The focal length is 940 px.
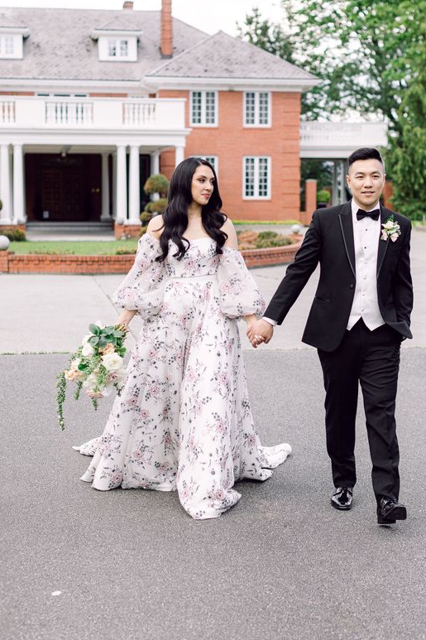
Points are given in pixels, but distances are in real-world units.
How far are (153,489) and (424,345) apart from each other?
6.29m

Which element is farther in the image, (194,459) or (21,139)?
(21,139)

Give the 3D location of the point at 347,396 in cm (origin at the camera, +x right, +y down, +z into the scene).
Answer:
(77, 44, 542)

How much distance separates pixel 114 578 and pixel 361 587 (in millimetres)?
1132

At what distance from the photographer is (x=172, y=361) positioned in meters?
5.69

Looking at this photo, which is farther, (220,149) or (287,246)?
(220,149)

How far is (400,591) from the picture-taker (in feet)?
13.9

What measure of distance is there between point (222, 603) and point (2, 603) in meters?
0.95

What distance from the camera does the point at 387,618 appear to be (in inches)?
156

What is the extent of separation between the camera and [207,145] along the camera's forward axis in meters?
37.6

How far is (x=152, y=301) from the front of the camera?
18.6 ft

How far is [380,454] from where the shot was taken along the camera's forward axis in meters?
5.16

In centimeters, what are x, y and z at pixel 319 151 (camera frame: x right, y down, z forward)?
(457, -720, 4025)

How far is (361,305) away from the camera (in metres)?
5.23

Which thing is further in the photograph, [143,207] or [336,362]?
[143,207]

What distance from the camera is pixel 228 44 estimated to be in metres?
38.1

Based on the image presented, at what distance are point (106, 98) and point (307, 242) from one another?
27.4 meters

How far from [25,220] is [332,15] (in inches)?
772

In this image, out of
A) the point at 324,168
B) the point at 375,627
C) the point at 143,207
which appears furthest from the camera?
the point at 324,168

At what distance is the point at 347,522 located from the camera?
17.1ft

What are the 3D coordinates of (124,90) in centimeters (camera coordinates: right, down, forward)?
(-356, -922, 3783)

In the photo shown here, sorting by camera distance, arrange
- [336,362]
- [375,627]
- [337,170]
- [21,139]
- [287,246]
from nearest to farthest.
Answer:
[375,627]
[336,362]
[287,246]
[21,139]
[337,170]

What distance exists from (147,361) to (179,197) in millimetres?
1002
